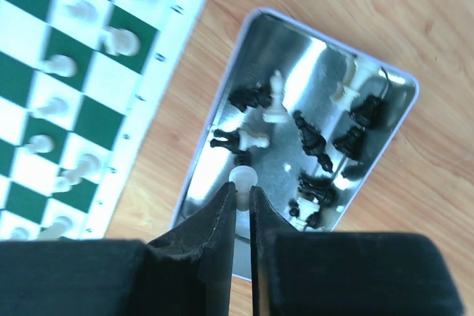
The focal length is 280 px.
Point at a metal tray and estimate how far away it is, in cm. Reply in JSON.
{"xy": [280, 45], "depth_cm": 20.8}
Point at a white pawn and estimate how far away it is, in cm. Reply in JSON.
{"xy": [274, 114], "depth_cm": 21.1}
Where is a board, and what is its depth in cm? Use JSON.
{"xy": [112, 92], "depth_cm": 22.5}
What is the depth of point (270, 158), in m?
0.243
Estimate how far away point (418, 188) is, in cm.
25.3
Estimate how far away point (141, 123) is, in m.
0.235
